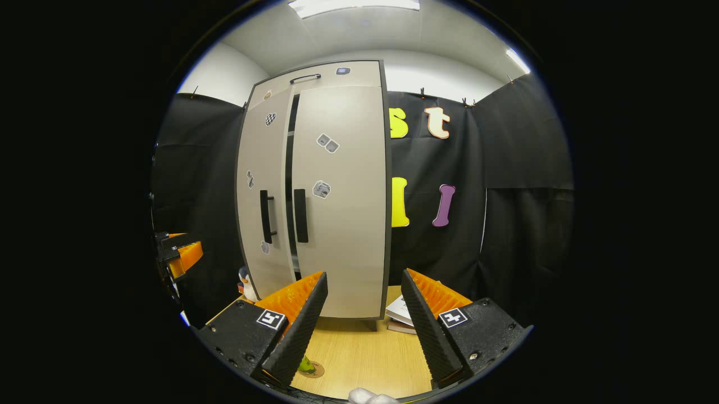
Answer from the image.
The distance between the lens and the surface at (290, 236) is 42.4 cm.
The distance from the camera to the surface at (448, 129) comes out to 91.4 cm.
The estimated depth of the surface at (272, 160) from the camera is 39.3 cm.
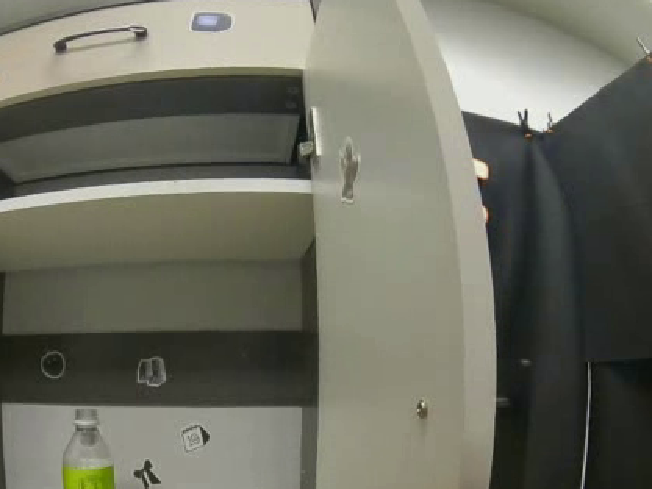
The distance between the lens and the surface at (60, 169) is 68.9 cm.
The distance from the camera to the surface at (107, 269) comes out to 68.3 cm.
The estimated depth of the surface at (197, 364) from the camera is 65.5 cm.
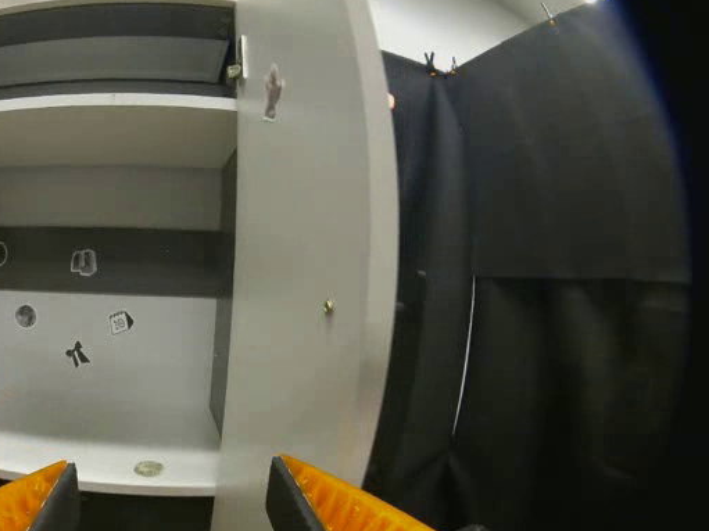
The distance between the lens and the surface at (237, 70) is 41.3 cm.
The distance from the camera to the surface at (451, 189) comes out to 128.6 cm.
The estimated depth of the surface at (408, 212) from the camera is 120.7 cm.
